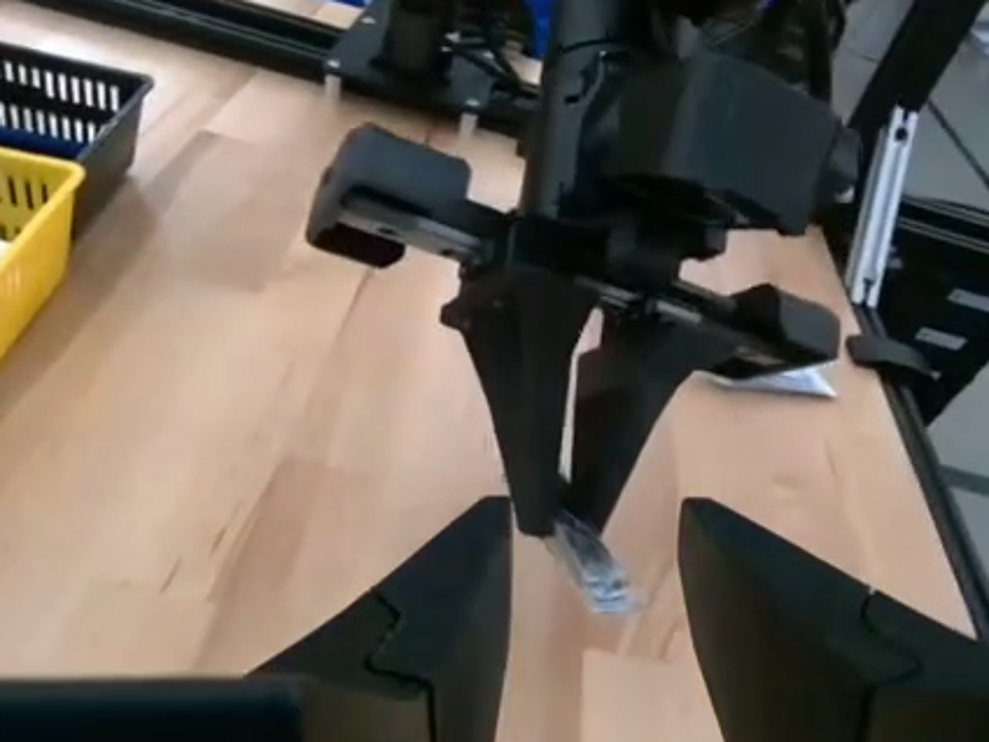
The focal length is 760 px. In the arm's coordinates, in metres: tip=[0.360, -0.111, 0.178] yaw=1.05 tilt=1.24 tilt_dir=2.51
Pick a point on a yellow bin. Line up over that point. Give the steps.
Yellow bin: at (3, 190)
Spot straight below the gripper: below the picture
Error right in the picture ≈ -0.227 m
Error up in the picture ≈ 0.258 m
Picture right, in the arm's axes = (cos(yaw), sin(yaw)) = (cos(1.05), sin(1.05)) = (0.498, 0.867)
Picture up, in the arm's axes = (-sin(yaw), cos(yaw)) = (-0.867, 0.498)
Move = error right × picture right + error up × picture up = -0.227 × (0.498, 0.867) + 0.258 × (-0.867, 0.498) = (-0.337, -0.068) m
New position = tip + move = (0.360, -0.111) + (-0.337, -0.068) = (0.023, -0.179) m
Length of the move = √((-0.337)² + (-0.068)²) = 0.344 m
Lined up before moving (within 0.02 m)? 0.344 ≥ 0.02, so no
